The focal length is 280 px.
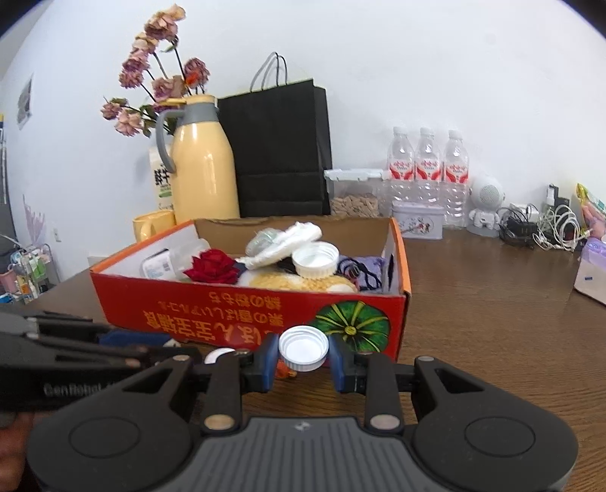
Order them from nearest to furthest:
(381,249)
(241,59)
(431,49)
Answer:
(381,249)
(431,49)
(241,59)

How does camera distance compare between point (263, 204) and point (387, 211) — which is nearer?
point (387, 211)

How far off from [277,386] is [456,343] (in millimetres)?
162

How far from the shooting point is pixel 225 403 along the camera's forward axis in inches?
2.51

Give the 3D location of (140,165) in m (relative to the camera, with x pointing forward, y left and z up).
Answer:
(0.806, 0.564, 0.371)

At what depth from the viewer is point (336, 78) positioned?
543 mm

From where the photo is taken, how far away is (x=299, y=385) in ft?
0.65

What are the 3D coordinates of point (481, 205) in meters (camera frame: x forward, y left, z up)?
(0.516, -0.389, 0.148)

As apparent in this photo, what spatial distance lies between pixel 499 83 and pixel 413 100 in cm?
23.0

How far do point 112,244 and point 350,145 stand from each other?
1025 mm

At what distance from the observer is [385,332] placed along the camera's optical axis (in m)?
0.19

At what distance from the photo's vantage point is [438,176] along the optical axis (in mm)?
525

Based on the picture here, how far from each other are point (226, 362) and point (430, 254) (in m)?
0.42

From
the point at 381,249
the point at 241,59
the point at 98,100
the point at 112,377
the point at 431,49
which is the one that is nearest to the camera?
the point at 112,377

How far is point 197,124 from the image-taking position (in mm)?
459

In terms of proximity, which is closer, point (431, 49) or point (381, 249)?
point (381, 249)

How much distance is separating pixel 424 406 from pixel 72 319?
21.9cm

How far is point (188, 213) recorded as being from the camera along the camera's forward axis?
50.8 cm

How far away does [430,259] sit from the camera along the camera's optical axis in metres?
0.41

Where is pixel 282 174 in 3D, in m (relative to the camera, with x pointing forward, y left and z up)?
(0.570, 0.045, 0.209)

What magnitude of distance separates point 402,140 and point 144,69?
2.000ft

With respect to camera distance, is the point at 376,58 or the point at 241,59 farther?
the point at 241,59

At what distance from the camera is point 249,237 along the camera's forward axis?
0.43m
